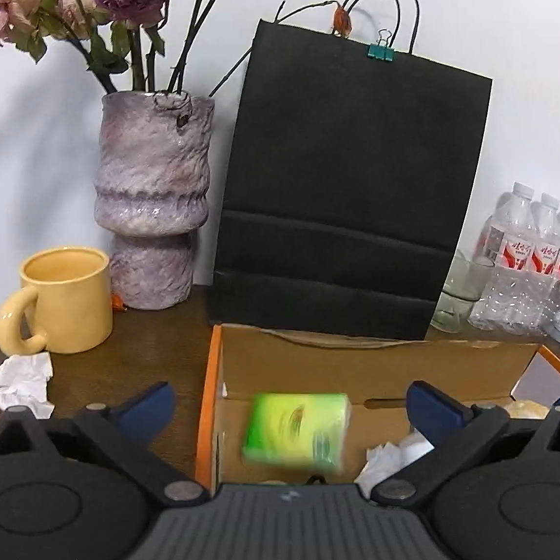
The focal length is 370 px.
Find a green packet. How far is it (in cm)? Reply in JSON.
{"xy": [299, 431], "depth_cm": 24.8}
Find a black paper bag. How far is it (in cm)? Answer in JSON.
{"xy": [354, 164], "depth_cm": 34.5}
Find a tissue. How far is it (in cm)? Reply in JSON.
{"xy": [20, 378], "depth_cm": 23.5}
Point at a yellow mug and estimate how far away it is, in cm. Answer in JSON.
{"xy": [64, 299], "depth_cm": 28.0}
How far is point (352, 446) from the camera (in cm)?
26.9
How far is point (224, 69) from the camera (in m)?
0.386
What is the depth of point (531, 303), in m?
0.496
